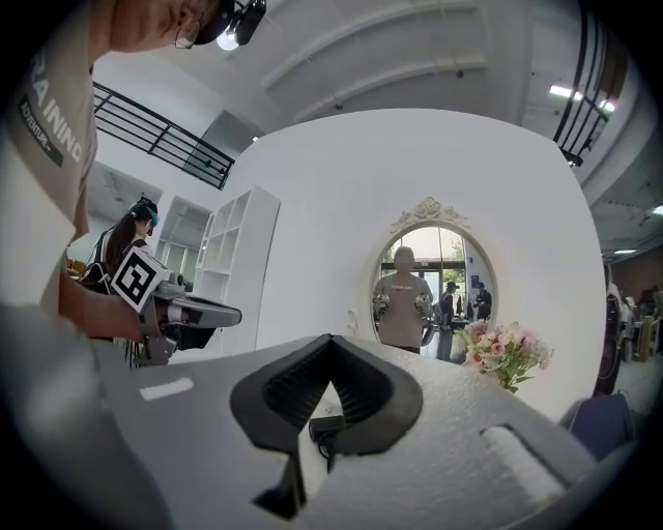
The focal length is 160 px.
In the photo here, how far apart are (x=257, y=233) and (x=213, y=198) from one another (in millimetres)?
2170

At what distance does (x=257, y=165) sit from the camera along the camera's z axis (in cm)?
167.4

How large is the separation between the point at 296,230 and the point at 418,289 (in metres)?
0.744

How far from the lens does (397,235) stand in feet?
1.888

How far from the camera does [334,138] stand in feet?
3.310

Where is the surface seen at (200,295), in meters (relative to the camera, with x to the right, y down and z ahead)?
(-1.228, 0.333, 1.196)

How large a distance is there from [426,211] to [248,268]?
1.020 metres

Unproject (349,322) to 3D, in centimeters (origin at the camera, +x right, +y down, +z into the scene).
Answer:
(7.4, 25.2, 60.2)

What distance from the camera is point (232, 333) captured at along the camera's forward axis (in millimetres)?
823

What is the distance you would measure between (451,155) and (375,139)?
461 mm

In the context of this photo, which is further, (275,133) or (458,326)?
(275,133)

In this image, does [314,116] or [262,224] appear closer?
[262,224]

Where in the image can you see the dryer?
[325,425]

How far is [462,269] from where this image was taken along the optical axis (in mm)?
466

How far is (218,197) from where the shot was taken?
2302mm

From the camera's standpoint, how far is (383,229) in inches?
25.44

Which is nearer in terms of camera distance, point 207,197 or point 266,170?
point 266,170

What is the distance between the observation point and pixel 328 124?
1.108 metres
